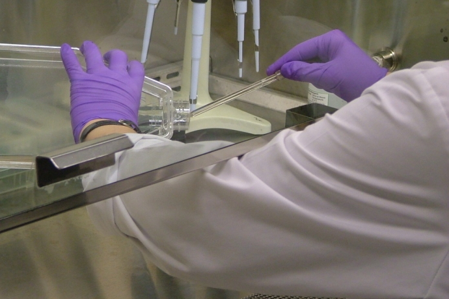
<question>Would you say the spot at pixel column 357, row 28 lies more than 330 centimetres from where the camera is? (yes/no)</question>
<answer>No.</answer>
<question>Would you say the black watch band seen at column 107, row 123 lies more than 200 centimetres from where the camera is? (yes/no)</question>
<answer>No.</answer>
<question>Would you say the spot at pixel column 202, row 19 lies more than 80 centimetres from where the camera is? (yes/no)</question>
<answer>Yes.</answer>
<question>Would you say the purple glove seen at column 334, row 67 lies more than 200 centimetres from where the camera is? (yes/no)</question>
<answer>No.</answer>
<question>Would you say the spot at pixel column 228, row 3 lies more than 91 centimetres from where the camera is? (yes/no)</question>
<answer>Yes.</answer>
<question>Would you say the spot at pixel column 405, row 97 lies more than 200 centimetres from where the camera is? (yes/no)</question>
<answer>No.</answer>
